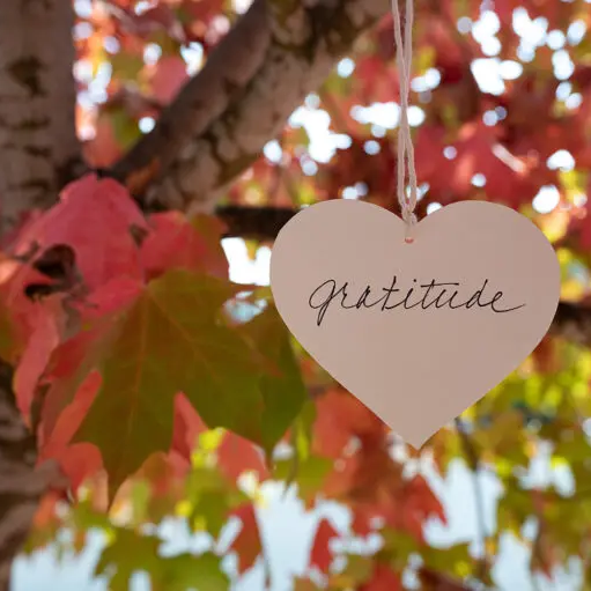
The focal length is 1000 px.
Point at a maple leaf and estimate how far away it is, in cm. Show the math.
Position in the image: (160, 379)
Opposite edges: (104, 465), (234, 287)
Size in pixels = sqrt((234 - 104)^2 + (465 - 287)^2) = 220 px
True size ≈ 7.8 cm
Distance from the camera = focal length * true size / size in pixels = 1000 * 7.8 / 220 = 35.5 cm
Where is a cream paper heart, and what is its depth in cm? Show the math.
Position in the image: (415, 303)
Opposite edges: (272, 287), (552, 315)
Size in pixels = sqrt((552 - 272)^2 + (315 - 287)^2) = 281 px
True size ≈ 8.9 cm
Distance from the camera = focal length * true size / size in pixels = 1000 * 8.9 / 281 = 31.7 cm
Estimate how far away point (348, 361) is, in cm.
32.1
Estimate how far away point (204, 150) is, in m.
0.470
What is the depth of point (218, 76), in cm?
46.0
